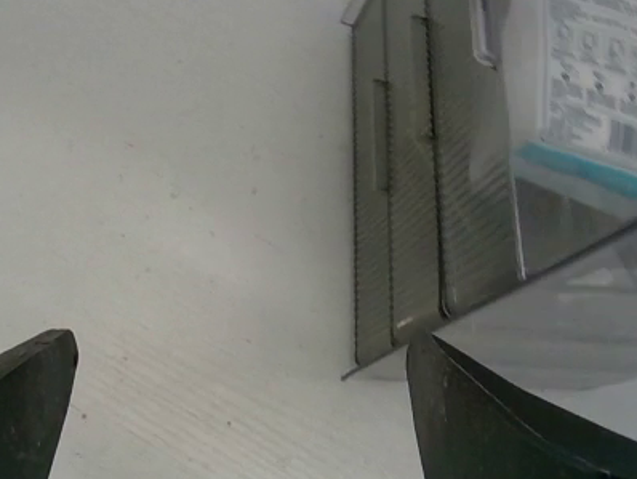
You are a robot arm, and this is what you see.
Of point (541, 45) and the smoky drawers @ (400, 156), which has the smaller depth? point (541, 45)
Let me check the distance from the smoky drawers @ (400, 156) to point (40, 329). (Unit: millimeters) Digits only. 202
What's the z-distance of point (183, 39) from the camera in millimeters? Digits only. 396
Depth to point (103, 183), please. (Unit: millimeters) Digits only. 343
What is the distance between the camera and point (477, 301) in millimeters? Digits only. 246
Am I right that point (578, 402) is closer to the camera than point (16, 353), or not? no
